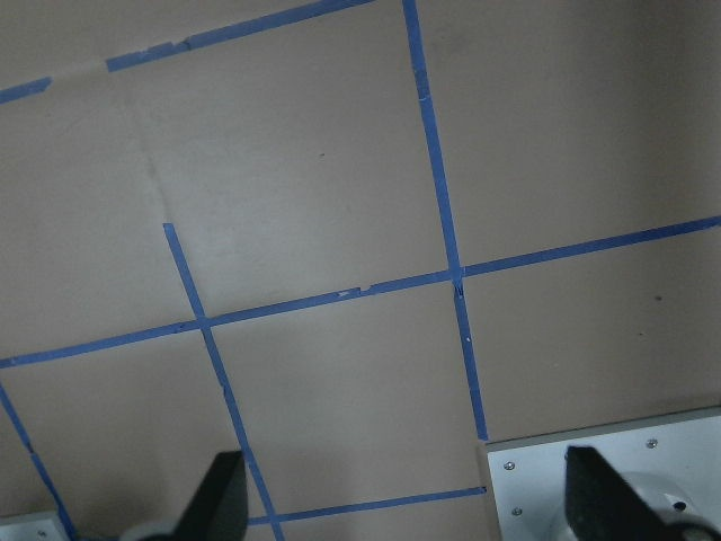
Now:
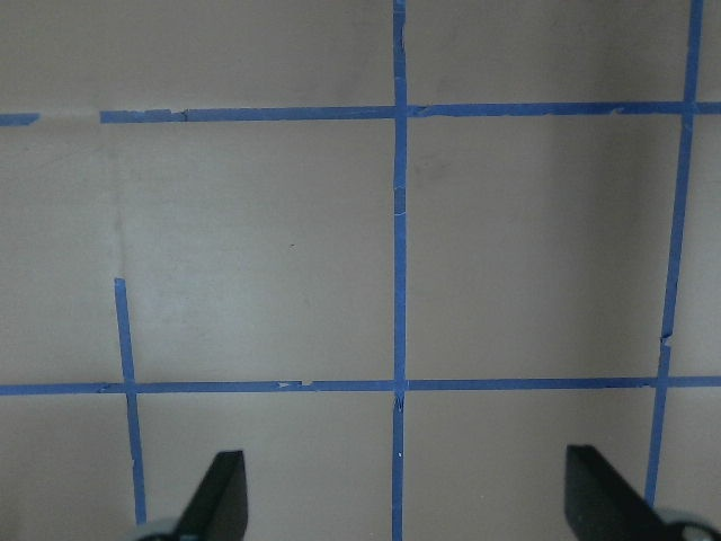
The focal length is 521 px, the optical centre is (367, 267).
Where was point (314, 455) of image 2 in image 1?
[387, 354]
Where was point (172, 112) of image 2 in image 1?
[174, 43]
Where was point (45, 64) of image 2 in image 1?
[41, 24]
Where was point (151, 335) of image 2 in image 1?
[210, 270]
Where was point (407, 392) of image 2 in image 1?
[464, 279]
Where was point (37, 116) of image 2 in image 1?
[49, 80]
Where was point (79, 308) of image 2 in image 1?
[138, 258]
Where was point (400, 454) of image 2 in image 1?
[468, 339]
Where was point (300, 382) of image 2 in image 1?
[358, 288]
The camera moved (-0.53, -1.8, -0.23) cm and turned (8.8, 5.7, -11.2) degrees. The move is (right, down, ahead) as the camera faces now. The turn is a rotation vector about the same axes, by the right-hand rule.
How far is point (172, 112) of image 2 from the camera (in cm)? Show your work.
In image 1: (174, 43)
Lens distortion: small
With the camera's turn undone = (174, 43) rotated by (-8.8, -5.7, 11.2) degrees = (166, 89)
Shift in y = 89 - 112 = -23 px
Pixels from centre = 89 - 267 = -178 px
Depth = (focal length * move down - pixels from centre * move ahead) / shift = (521 * (-1.8) - (-178) * (-0.23)) / (-23) = (-937.8 - 40.94) / (-23) = -978.74 / (-23) = 42.6 cm
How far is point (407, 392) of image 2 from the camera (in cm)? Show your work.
In image 1: (464, 279)
Lens distortion: small
With the camera's turn undone = (464, 279) rotated by (-8.8, -5.7, 11.2) degrees = (401, 373)
Shift in y = 373 - 392 = -19 px
Pixels from centre = 373 - 267 = 106 px
Depth = (focal length * move down - pixels from centre * move ahead) / shift = (521 * (-1.8) - 106 * (-0.23)) / (-19) = (-937.8 - (-24.38)) / (-19) = -913.42 / (-19) = 48.1 cm
